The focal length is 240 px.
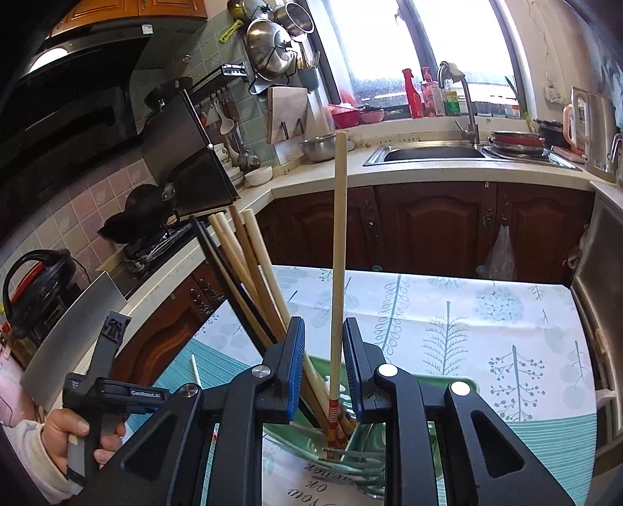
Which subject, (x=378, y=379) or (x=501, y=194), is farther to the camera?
(x=501, y=194)

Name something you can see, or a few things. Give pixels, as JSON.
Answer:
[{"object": "wok", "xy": [140, 218]}, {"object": "green utensil holder", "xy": [469, 381]}, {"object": "sink", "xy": [432, 154]}, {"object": "upright chopstick", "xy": [338, 253]}]

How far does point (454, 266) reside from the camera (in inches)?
26.20

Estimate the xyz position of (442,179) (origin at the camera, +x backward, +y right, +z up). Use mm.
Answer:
(-547, 325, 239)

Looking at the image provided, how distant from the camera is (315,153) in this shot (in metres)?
0.91

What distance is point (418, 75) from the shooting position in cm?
81.6

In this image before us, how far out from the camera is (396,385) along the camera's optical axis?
0.231 ft

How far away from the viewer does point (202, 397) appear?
0.219 feet

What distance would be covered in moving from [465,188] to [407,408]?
648 mm

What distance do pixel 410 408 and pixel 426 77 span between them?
4.151 ft

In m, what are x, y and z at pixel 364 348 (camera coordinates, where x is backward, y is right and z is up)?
(-0.095, 0.018, -0.032)

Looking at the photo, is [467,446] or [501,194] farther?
[501,194]

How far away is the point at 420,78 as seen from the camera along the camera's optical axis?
2.702ft

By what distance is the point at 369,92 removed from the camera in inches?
40.22

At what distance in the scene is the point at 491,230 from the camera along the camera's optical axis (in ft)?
1.83

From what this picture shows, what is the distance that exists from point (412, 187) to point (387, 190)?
72 mm

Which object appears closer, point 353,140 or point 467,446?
point 467,446

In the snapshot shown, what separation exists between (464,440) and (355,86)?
4.765 feet
